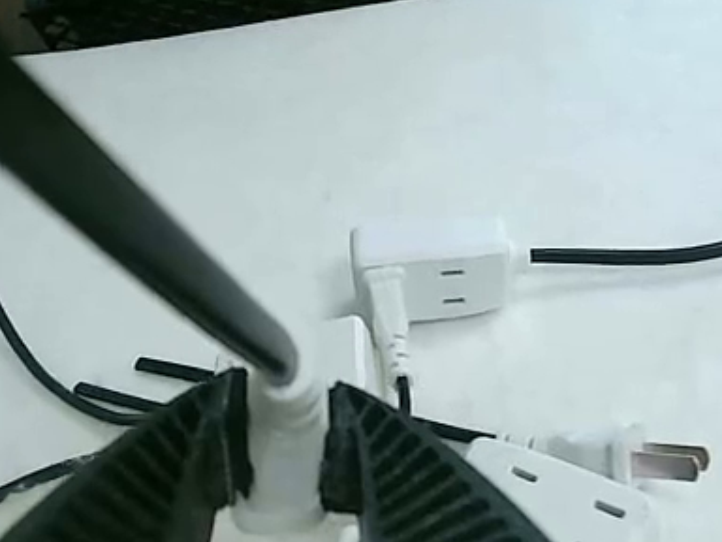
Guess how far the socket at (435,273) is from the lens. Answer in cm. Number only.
27

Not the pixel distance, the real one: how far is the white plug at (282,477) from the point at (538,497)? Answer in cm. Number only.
10

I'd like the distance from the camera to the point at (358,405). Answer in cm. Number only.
13

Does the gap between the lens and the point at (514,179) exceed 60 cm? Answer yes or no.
no

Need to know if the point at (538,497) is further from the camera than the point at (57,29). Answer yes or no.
no

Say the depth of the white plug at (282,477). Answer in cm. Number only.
13

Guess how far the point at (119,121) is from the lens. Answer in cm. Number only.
42

